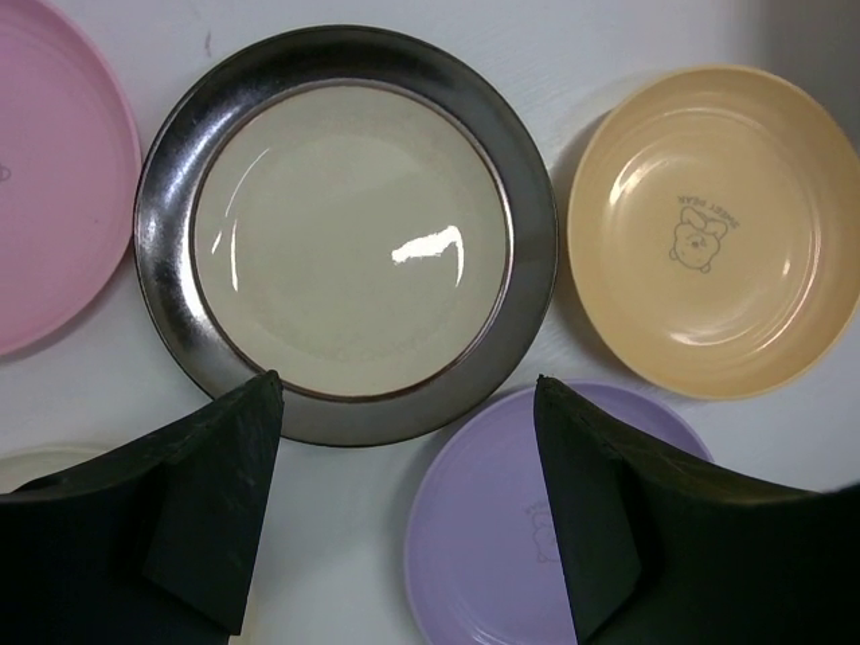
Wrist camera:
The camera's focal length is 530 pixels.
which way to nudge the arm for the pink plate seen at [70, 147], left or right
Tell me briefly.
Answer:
left
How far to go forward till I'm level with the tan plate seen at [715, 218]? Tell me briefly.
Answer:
181 millimetres from the fingertips.
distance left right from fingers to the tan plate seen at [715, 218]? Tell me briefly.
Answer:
Should be 186 millimetres to the right.
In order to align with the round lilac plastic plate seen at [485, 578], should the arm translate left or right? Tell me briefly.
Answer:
The round lilac plastic plate seen at [485, 578]? right.
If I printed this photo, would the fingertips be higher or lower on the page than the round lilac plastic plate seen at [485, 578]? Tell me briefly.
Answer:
In the photo, the fingertips appear higher than the round lilac plastic plate seen at [485, 578].
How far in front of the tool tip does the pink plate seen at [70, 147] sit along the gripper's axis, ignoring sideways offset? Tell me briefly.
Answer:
About 174 millimetres, forward only.
